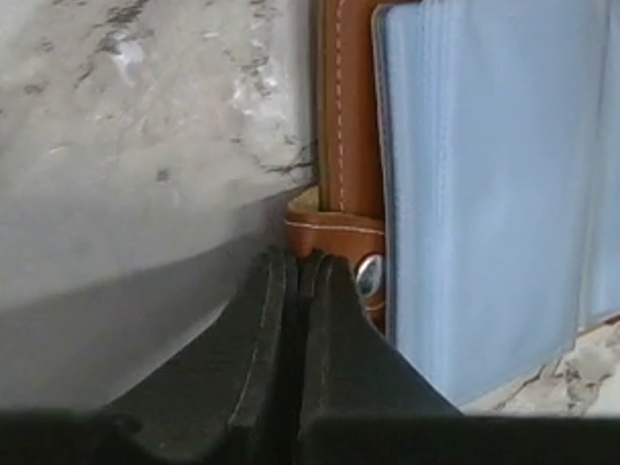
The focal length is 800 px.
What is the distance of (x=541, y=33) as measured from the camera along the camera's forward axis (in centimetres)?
17.6

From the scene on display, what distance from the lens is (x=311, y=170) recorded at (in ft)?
0.53

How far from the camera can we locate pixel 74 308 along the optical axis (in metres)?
0.14

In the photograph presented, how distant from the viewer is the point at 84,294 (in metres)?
0.14

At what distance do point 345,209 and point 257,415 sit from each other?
0.280 ft

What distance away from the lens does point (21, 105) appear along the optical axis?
12.4 centimetres

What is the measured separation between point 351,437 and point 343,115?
12.4cm

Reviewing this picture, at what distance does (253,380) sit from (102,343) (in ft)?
0.21

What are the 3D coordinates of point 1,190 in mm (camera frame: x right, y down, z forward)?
(-48, -7, 126)

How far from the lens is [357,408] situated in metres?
0.08

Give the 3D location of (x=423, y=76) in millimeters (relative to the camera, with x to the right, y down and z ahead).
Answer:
(23, -31, 157)

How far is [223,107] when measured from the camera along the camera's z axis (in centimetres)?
14.5

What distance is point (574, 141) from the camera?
193mm

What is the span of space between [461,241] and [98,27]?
0.291 ft

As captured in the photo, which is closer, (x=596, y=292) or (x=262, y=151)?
(x=262, y=151)

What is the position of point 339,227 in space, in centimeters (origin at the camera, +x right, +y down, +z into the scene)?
(0.6, -0.1, 15.7)

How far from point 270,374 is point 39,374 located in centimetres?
6.4

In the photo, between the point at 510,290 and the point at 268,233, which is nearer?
the point at 268,233

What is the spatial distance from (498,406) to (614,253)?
2.10 inches

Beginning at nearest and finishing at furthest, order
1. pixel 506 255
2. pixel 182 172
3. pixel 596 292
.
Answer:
pixel 182 172, pixel 506 255, pixel 596 292

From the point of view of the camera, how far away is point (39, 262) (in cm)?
13.3

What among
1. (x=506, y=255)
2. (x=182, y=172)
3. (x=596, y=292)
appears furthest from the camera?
(x=596, y=292)

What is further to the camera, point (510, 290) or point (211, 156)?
point (510, 290)
